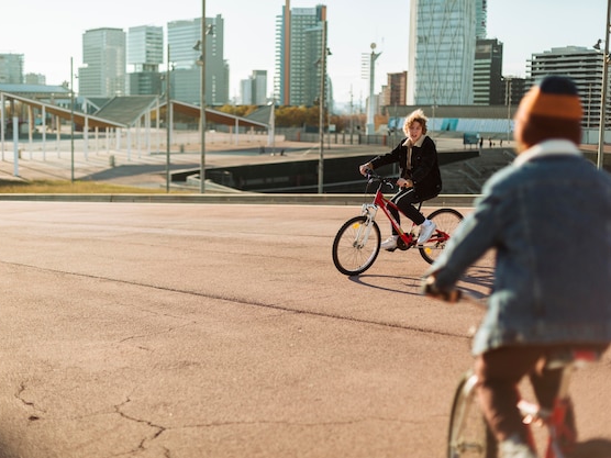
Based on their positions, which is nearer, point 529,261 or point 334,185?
point 529,261

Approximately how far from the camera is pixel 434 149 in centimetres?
938

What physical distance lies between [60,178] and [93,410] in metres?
53.0

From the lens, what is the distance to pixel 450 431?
3.39 meters

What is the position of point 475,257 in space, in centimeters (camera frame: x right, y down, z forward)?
(60, 10, 298)

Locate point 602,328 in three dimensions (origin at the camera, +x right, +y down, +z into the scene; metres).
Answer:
(0.99, 0.33, 2.82)

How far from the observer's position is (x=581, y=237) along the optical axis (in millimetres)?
2806

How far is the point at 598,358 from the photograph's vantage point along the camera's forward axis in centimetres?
294

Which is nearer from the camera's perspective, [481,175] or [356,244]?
[356,244]

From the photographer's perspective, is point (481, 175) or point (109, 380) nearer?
point (109, 380)

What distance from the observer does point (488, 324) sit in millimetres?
2897

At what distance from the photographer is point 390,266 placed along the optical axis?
10.3m

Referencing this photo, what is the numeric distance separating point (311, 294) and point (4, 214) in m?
14.5

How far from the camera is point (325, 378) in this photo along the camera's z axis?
570 centimetres

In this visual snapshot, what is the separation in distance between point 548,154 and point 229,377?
3451 millimetres

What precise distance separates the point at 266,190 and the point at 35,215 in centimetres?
3974

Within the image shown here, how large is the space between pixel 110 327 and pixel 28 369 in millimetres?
1288

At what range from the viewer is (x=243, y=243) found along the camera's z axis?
12982 millimetres

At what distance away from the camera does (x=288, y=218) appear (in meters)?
17.5

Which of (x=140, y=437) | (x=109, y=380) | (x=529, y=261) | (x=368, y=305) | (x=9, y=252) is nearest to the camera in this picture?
(x=529, y=261)

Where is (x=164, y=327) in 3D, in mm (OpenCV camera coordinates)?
(-1216, 852, 7303)

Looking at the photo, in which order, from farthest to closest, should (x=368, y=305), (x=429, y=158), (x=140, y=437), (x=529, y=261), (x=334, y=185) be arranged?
(x=334, y=185)
(x=429, y=158)
(x=368, y=305)
(x=140, y=437)
(x=529, y=261)

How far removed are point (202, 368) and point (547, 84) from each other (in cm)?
378
